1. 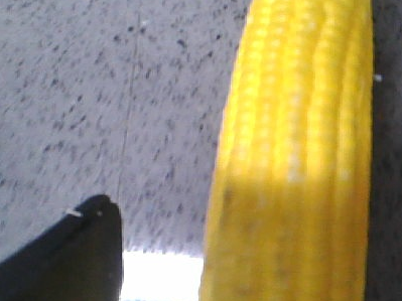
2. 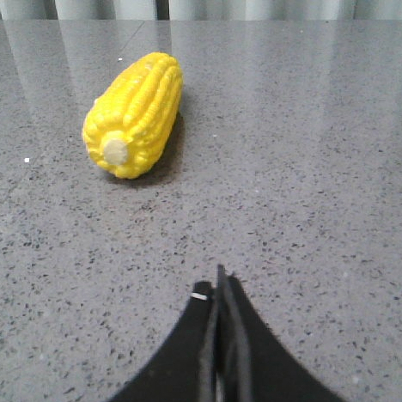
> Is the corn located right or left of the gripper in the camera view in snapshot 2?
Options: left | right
left
